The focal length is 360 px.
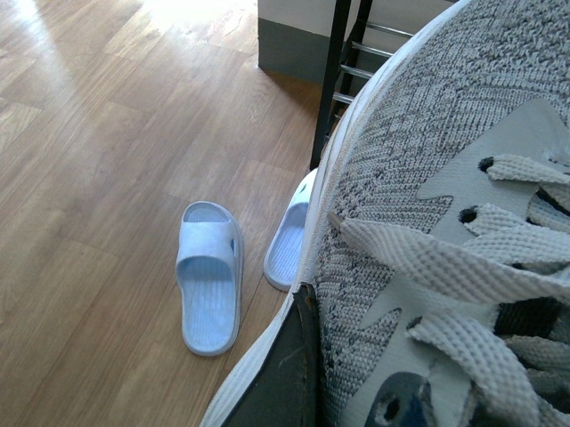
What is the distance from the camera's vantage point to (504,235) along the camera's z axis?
0.222 ft

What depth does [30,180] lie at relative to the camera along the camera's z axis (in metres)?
0.636

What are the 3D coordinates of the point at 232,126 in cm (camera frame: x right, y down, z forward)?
(-10.5, -18.4, 71.5)

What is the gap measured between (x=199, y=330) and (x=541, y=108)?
49.6 centimetres

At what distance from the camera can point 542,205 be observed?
0.234 ft

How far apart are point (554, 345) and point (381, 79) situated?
8.9 cm

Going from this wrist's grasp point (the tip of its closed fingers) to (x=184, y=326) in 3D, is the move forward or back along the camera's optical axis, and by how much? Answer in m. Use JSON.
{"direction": "forward", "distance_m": 0.405}

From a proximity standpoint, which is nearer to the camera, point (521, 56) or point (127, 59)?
point (521, 56)

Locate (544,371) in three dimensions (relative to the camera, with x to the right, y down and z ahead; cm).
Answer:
(5.1, 3.0, 6.9)

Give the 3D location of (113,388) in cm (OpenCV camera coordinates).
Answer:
(-23.2, 23.1, 47.8)

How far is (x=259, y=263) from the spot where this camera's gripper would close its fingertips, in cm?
46.5

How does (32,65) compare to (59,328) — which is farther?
(32,65)

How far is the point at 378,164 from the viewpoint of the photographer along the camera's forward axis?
97 mm

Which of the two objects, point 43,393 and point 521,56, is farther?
point 43,393

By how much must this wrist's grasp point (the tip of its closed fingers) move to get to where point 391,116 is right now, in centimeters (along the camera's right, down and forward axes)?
(2.2, -5.1, 0.2)

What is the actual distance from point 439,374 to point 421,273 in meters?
0.018

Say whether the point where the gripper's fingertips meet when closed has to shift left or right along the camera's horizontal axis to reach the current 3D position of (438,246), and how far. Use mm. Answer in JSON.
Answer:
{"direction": "right", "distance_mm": 20}

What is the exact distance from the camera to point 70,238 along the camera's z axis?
0.581 m

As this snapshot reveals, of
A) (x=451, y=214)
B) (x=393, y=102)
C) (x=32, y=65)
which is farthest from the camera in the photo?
(x=32, y=65)

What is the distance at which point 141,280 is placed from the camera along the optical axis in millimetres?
549

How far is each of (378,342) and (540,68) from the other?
3.20 inches

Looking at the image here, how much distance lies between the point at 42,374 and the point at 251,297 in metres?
0.303

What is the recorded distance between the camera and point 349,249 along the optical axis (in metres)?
0.087

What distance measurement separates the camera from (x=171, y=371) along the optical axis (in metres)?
0.489

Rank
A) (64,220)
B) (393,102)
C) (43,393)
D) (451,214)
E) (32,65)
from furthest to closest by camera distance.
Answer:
(32,65) > (64,220) > (43,393) > (393,102) > (451,214)

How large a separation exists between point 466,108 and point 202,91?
749mm

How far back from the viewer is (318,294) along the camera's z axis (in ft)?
0.297
